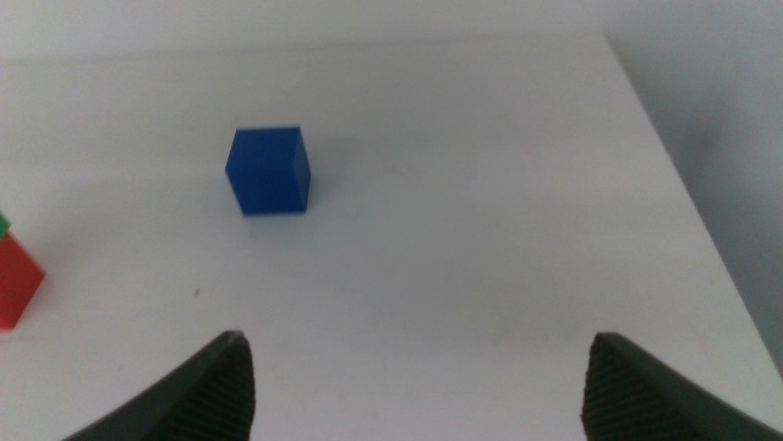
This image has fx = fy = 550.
If the blue cube at (267, 167) were knocked straight sideways toward the closer of the photo's left and right edges, which edge would it head for, right or left? left
Pushing it away from the image centre, which direction does the blue cube at (267, 167) go: right or left? left
Measured horizontally, which side edge of the photo is a longer distance from the red cube at (22, 273): left or right? right
Tearing strips off a print of this image starting at its top, which of the blue cube at (267, 167) or the red cube at (22, 273) is torn away first? the blue cube
Assuming x increases rightward, does the red cube at (22, 273) have a smaller x-coordinate than the image's centre pixel? yes
